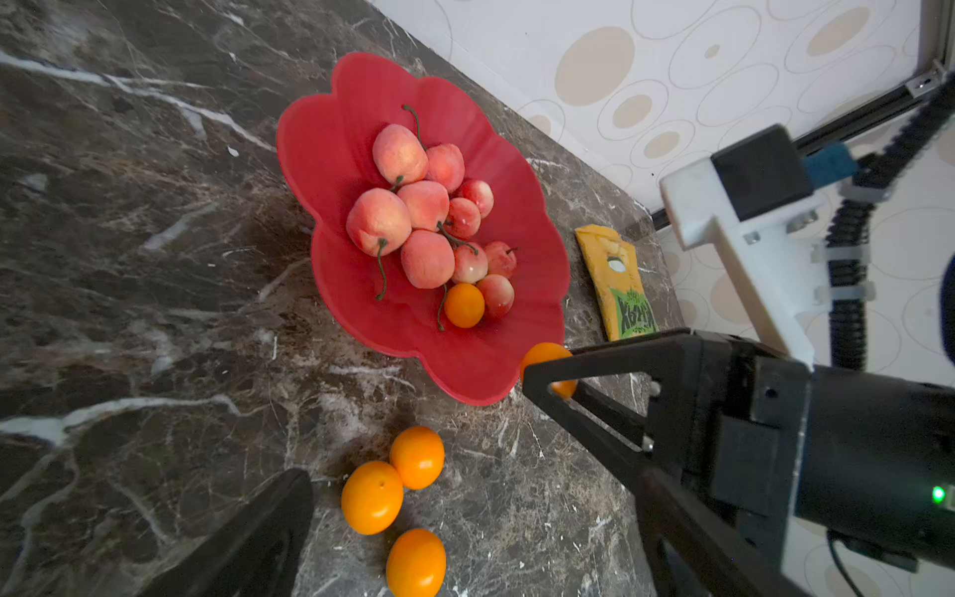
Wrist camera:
TCP to the fruit bowl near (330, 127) along tool axis (cm) = 17.4
tool tip to the yellow-green snack bag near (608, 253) along axis (cm) = 39.2
the yellow-green snack bag side relative to gripper (left/right) = right
the fruit bowl alignment move from the tool axis (cm) = 9.1 to the left, 8.2 up
